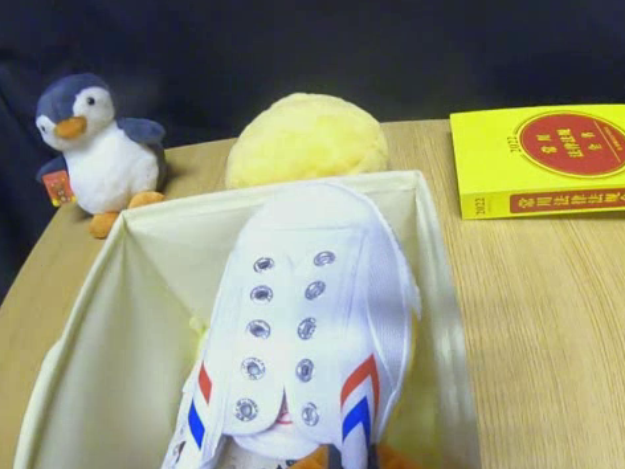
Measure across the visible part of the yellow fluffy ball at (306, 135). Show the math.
Physical size ~ 14.1 cm
Edges: (235, 144), (380, 127)
Size in the image = sqrt((380 - 235)**2 + (144 - 127)**2) = 146 px
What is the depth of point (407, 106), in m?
0.654
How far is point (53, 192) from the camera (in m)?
0.485
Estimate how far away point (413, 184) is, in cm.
23.2
